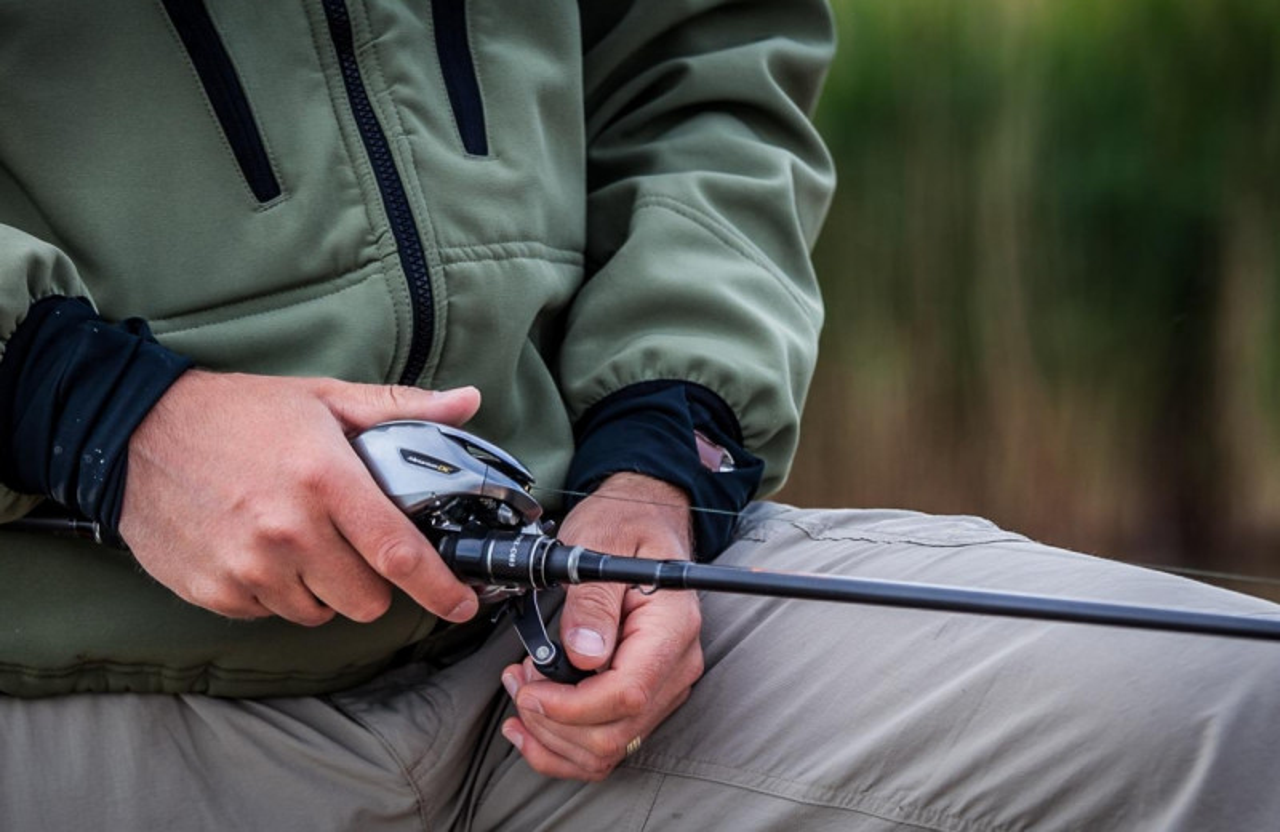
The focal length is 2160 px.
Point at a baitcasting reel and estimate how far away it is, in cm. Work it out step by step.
Position in the image: (471, 517)
Endpoints: (400, 421), (586, 674)
Size in pixels = √((586 - 400)² + (674 - 421)²) = 314 px
Real size ≈ 9.5 cm
Distance from the camera = focal length × real size / size in pixels = 2160 × 9.5 / 314 = 65.4 cm
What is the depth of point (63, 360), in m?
0.658
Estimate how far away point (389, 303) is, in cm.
72.8
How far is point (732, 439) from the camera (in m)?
0.813
